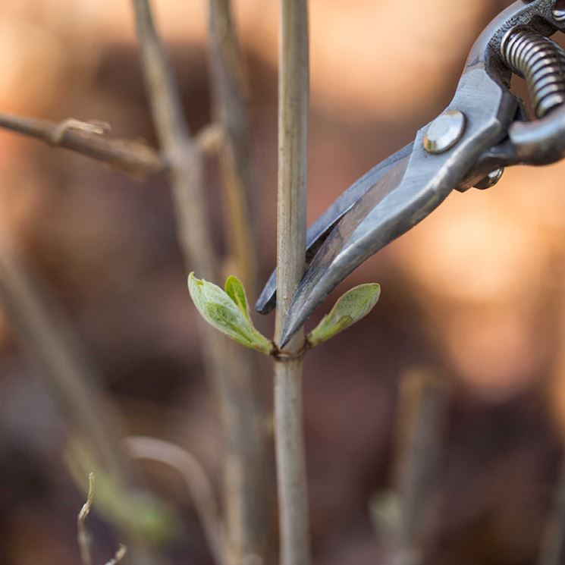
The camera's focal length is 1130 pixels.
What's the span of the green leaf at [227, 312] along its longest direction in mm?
Around 29 millimetres
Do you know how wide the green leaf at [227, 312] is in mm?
Around 12 millimetres
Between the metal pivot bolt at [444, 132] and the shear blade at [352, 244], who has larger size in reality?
The shear blade
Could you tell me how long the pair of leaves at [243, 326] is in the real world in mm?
Around 45 millimetres
